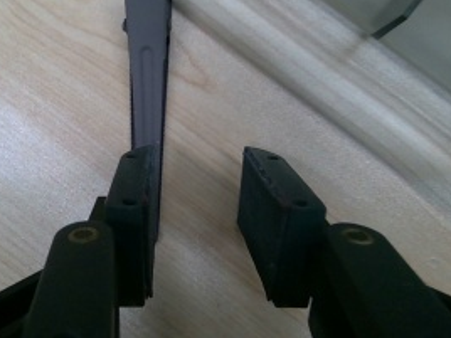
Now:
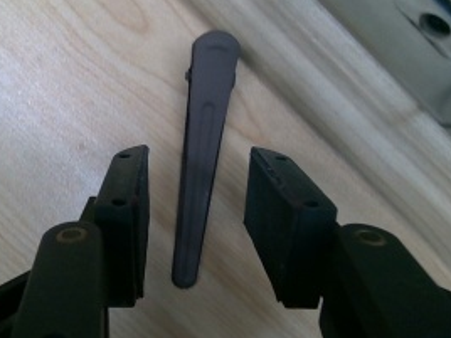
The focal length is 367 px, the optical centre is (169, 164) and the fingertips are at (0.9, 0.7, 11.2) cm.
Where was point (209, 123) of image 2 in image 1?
[149, 67]
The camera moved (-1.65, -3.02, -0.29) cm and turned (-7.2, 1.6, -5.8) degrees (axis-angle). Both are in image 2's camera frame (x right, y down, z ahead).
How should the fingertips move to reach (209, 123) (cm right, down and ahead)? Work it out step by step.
Same point in image 1: (149, 67)
Lens distortion: small
Corrected for the turn = (149, 67) rotated by (7.2, -1.6, 5.8) degrees = (150, 13)
Shift in y = 13 − 123 = -110 px
Pixels from centre = 13 − 164 = -151 px
Depth = (focal length × move down − pixels from centre × move ahead) / shift = (367 × (-3.02) − (-151) × (-0.29)) / (-110) = (-1108.34 − 43.79) / (-110) = -1152.13 / (-110) = 10.5 cm
Right of the camera = (x − centre x) × depth / focal length = (209 − 169) × 10.5 / 367 = 1.1 cm
Down from the camera = (y − centre y) × depth / focal length = (123 − 164) × 10.5 / 367 = -1.2 cm
Offset = (right, down, depth) − fingertips = (1.1, -1.2, 10.5) − (0.9, 0.7, 11.2) = (0.2, -1.9, -0.7) cm
Is that point where the fingertips would close? no
